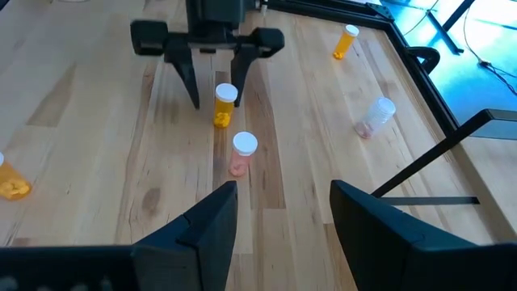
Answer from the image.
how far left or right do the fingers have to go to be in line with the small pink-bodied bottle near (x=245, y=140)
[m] left by 0.031 m
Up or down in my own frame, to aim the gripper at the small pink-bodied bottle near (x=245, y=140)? down
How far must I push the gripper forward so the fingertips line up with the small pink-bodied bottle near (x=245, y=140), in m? 0.167 m
